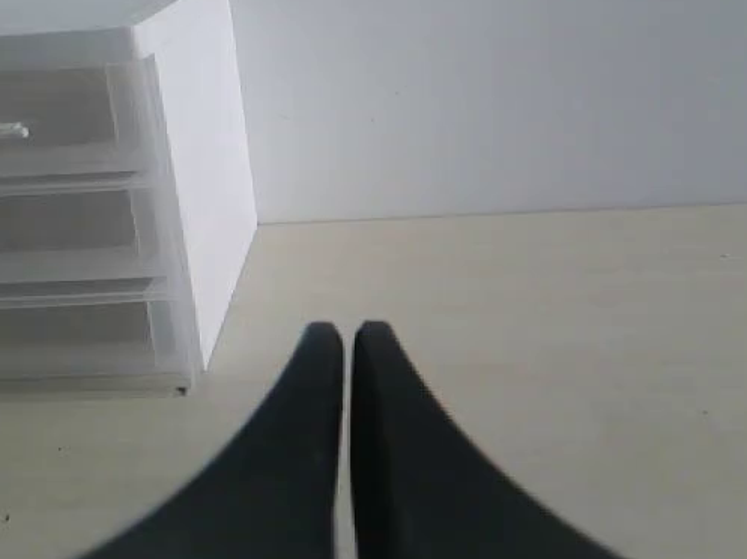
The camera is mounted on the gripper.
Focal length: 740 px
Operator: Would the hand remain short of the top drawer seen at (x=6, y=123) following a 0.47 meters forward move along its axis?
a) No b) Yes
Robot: a)
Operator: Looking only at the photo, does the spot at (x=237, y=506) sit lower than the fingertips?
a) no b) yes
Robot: b)
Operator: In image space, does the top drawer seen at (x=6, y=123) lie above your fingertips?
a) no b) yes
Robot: b)
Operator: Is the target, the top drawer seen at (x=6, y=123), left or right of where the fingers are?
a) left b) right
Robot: a)
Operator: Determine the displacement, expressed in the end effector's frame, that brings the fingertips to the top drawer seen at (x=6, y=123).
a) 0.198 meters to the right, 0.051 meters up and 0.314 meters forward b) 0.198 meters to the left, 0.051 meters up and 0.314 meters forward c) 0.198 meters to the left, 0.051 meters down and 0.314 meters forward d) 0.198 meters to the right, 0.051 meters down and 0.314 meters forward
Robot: c)
